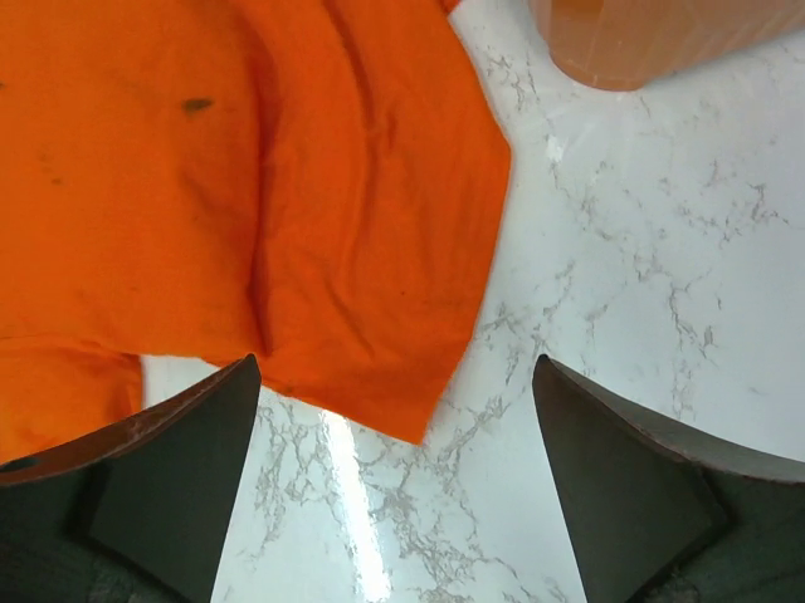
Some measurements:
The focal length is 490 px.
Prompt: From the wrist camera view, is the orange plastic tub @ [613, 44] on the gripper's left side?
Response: No.

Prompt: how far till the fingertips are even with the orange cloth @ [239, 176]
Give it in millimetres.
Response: 224

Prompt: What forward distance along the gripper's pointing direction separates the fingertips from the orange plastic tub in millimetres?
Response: 204

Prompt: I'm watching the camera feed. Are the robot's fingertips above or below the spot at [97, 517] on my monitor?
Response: Above.

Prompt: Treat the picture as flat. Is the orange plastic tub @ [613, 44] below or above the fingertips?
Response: Above.

